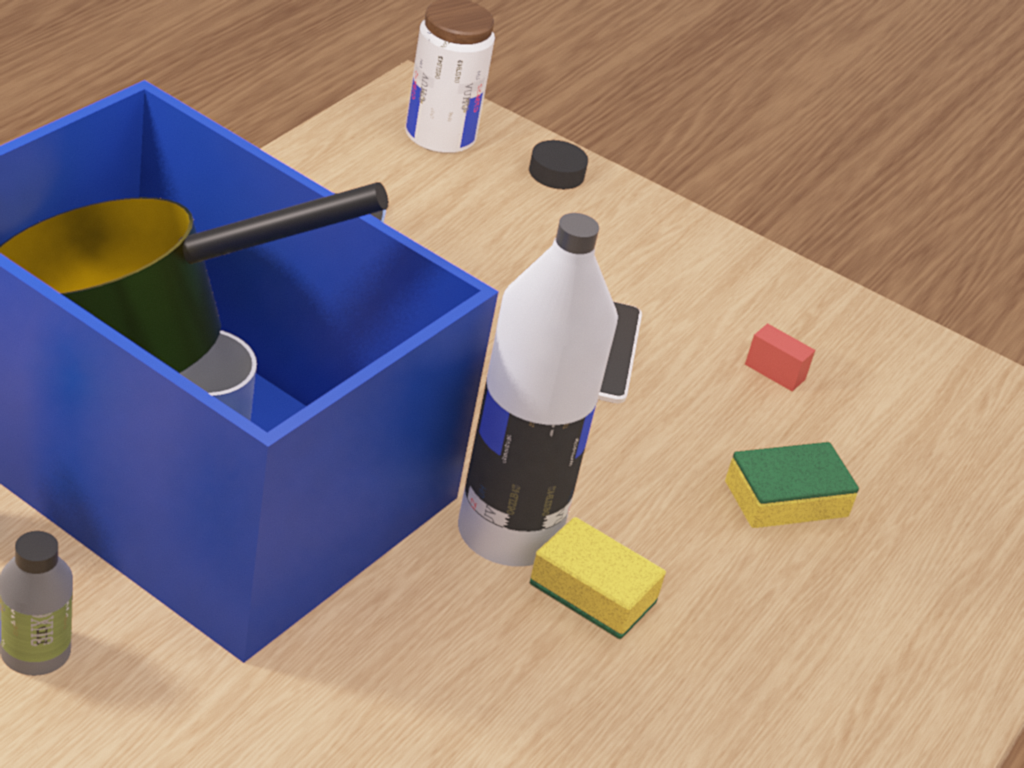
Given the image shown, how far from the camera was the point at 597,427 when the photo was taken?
1.728 meters

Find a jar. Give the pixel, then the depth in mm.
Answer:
(450, 76), 1958 mm

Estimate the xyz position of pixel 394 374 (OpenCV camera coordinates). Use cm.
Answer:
(-8.6, -0.7, 141.5)

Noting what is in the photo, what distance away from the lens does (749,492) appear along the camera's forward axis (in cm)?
165.5

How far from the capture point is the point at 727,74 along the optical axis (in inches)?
142.27

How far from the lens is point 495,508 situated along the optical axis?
1543mm

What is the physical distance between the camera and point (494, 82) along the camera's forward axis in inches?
136.04

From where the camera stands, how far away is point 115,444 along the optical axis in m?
1.427

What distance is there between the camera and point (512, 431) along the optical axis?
1.491m

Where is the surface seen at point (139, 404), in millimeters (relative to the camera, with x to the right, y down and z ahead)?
(-265, 15, 1385)

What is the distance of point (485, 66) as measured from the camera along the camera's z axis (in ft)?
6.469

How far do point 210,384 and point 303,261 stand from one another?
0.134m

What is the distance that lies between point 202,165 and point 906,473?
0.680 meters

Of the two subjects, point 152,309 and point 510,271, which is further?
point 510,271

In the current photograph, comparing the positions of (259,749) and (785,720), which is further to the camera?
(785,720)

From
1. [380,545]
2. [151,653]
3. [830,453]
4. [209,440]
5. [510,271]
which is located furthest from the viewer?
[510,271]

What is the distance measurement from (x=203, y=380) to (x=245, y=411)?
0.073m

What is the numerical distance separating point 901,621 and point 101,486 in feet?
2.154
